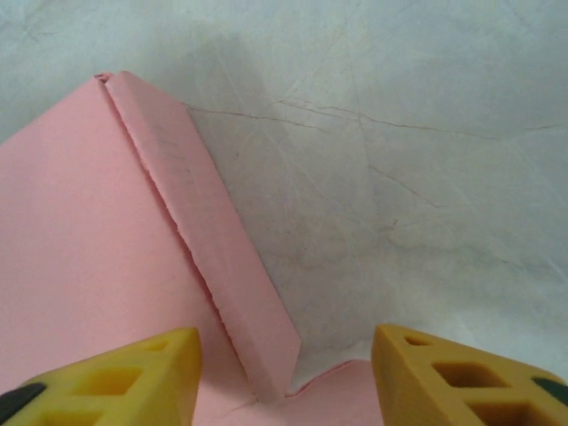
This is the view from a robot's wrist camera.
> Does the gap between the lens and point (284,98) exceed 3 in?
yes
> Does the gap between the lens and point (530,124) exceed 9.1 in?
no
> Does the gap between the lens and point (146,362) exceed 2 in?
yes
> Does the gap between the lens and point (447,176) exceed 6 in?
no
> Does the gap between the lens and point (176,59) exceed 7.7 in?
no
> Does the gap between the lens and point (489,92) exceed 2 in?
yes
